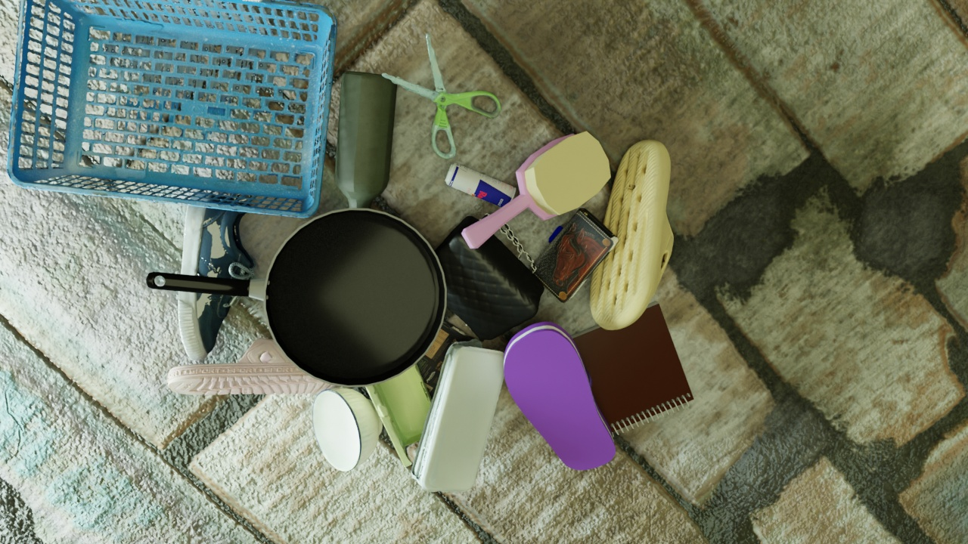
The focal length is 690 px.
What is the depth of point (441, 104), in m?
0.888
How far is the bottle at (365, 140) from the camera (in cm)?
91.1
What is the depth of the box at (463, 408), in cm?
95.2
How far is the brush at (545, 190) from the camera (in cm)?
90.1
